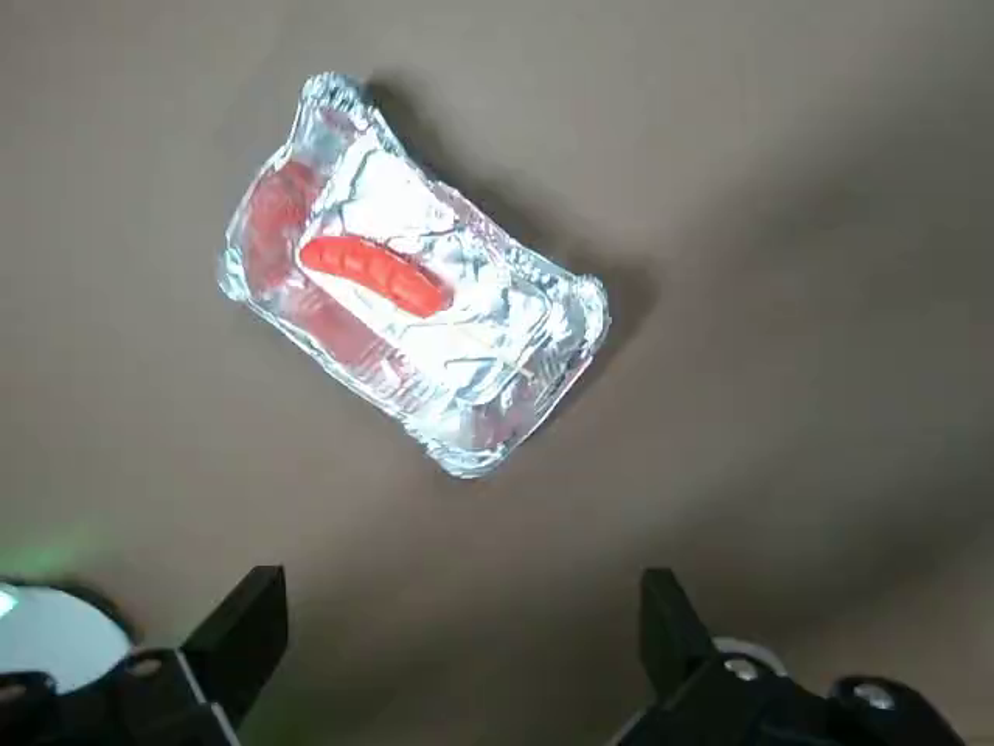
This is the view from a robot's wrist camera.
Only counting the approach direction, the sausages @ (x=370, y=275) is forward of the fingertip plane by 26 cm.
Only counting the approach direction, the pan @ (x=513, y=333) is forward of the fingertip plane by 25 cm.
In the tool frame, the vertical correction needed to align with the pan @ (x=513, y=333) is 5 cm up.
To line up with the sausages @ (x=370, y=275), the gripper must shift left.
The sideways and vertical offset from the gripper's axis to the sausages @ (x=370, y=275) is 8 cm to the left and 9 cm up.
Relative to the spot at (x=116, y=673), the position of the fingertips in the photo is higher.
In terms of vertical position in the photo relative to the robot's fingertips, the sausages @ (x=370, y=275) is further up.
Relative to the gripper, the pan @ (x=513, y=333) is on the right.
